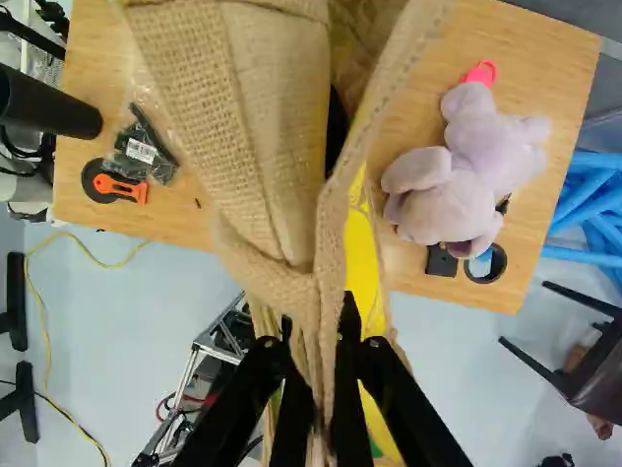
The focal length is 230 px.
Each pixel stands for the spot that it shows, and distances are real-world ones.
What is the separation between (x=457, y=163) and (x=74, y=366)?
213.5cm

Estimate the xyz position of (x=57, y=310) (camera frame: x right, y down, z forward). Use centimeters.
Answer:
(-145.7, 44.5, 133.9)

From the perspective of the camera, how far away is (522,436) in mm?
1300

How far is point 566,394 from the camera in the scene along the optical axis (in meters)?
0.836

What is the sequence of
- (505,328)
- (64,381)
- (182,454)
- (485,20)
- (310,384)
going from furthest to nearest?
(64,381), (505,328), (485,20), (310,384), (182,454)

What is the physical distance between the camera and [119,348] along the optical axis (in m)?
1.341

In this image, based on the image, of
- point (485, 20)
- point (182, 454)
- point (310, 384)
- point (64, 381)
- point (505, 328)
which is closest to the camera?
point (182, 454)

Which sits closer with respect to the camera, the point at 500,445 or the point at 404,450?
the point at 404,450

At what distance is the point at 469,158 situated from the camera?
365 mm

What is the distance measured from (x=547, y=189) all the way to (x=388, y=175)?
0.367 m

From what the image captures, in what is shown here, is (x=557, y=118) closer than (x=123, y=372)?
Yes

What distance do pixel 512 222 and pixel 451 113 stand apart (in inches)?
10.49

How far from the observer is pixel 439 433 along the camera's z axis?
79 mm

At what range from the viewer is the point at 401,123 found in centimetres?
46.9

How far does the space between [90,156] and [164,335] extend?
3.772 feet

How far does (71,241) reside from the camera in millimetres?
1286

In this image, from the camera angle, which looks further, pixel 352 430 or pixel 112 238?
pixel 112 238

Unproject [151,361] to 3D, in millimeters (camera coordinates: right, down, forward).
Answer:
(-919, 735, 1337)

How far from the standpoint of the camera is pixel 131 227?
1.712 feet

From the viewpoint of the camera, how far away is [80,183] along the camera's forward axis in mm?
514

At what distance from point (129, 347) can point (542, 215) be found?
6.210ft

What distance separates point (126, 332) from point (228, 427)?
1.677 meters

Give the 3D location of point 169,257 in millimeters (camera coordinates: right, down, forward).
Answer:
(-748, 130, 1262)
